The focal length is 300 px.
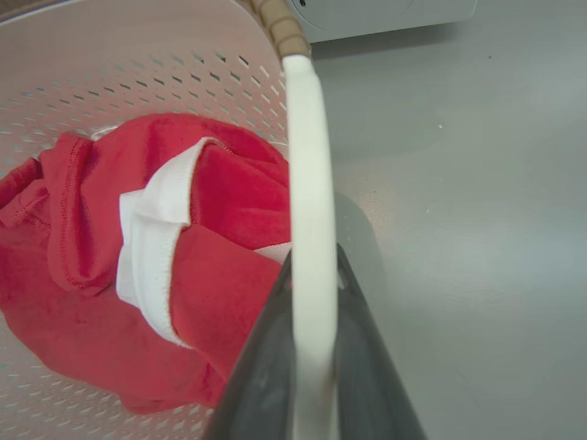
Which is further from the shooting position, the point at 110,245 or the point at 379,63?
the point at 379,63

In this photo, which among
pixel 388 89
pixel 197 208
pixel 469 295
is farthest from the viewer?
pixel 388 89

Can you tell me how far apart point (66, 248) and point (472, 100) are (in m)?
0.305

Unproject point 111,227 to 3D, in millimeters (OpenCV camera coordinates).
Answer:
(-115, 5, 203)

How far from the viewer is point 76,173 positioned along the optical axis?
21.6 centimetres

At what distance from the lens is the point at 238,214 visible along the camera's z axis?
0.186 metres

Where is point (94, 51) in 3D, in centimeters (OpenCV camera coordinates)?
(-11.2, -9.5, 18.6)

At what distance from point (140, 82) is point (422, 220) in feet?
0.695

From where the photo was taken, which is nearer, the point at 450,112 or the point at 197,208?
the point at 197,208

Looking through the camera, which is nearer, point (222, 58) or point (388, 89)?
point (222, 58)

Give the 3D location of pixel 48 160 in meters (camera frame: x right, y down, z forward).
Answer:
(-0.173, -0.042, 0.231)

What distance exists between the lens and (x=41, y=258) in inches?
9.04

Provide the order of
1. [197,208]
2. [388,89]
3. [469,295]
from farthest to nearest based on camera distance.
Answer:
[388,89], [469,295], [197,208]

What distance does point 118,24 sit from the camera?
0.544ft

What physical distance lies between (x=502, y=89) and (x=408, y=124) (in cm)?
7.6

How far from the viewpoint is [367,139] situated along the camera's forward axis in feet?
0.798

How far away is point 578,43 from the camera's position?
0.207m

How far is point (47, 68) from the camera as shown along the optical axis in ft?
0.647

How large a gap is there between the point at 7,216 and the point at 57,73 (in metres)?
0.103

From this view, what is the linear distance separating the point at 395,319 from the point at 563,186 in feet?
0.507

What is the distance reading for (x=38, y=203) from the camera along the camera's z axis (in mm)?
223

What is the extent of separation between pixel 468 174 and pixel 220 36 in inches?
7.28

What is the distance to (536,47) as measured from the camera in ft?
0.710
